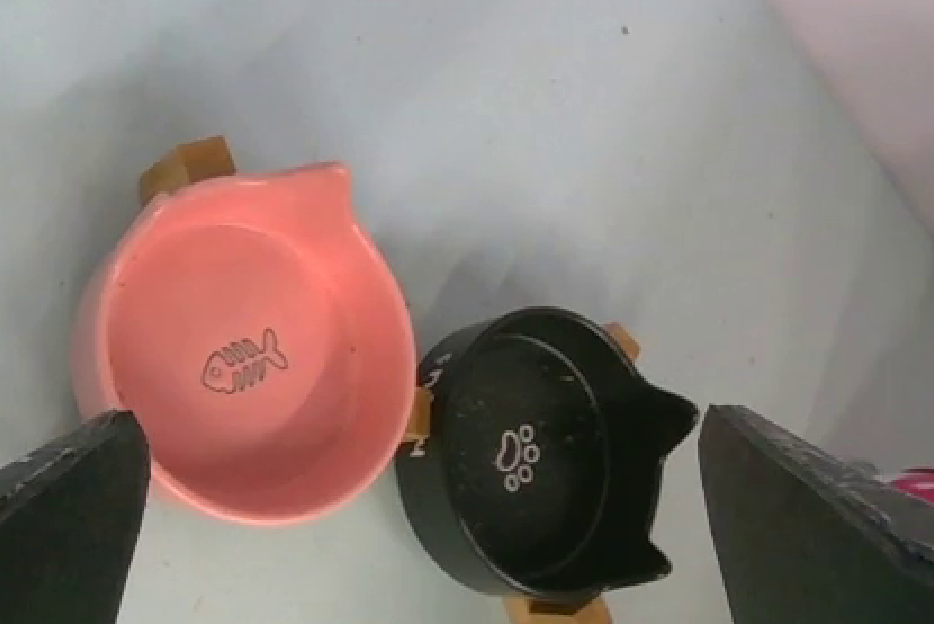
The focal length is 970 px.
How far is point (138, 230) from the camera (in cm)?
31.5
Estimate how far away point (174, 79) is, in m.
0.407
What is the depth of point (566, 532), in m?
0.452
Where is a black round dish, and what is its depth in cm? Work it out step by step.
Position in the image: (532, 471)
Opposite edges: (519, 594), (568, 312)
Size in the image = √((568 − 519)² + (594 − 312)²) = 286 px
True size ≈ 12.8 cm
Depth = focal length × true size / size in the image = 970 × 12.8 / 286 = 43.4 cm
